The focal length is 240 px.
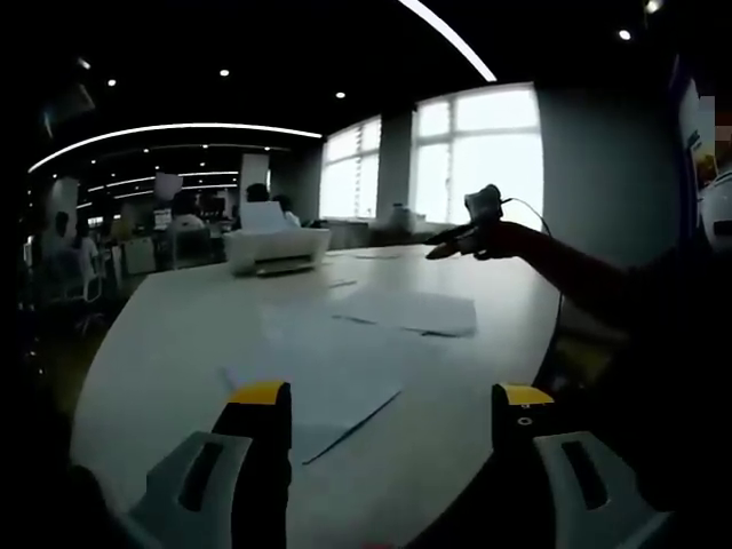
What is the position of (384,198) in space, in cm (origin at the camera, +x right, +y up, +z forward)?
(-1.3, 107.5, 326.0)

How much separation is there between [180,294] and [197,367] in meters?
0.412

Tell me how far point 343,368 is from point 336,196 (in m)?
4.273

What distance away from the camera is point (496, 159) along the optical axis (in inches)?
84.41

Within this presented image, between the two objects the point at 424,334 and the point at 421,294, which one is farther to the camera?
the point at 421,294

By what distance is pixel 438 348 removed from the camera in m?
0.376

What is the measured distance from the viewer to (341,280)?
74.3 cm

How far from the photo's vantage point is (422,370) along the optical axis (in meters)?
0.318

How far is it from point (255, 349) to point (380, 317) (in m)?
0.253

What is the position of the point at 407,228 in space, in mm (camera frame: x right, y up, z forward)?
(232, 500, 2522)

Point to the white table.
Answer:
(160,332)

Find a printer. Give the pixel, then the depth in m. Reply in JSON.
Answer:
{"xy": [278, 248], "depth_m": 0.848}

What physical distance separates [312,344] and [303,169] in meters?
5.549

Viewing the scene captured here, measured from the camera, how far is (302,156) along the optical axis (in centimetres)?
498.0

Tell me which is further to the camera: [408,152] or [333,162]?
[333,162]

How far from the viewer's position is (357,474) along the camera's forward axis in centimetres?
15.2

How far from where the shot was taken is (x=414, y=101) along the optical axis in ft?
8.737

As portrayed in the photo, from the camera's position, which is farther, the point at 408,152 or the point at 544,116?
the point at 408,152

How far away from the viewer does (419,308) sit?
1.796ft
